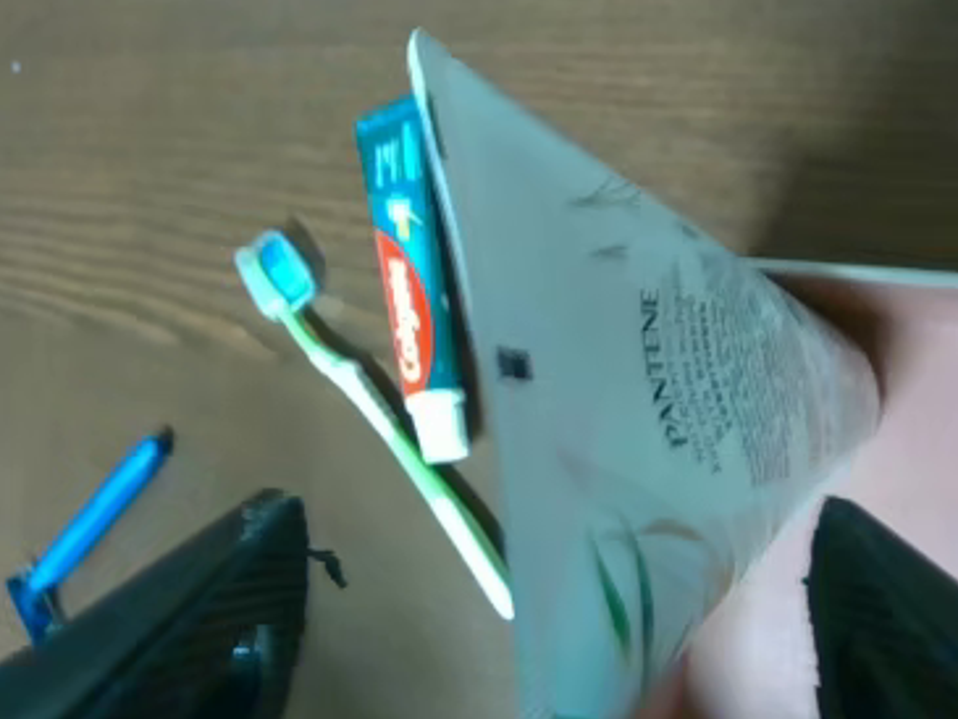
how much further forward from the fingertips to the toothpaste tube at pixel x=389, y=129 26.6 cm
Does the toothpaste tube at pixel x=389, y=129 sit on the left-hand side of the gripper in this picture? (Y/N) Y
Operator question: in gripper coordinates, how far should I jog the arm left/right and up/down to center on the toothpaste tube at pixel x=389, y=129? 6.7 cm left and 2.8 cm down
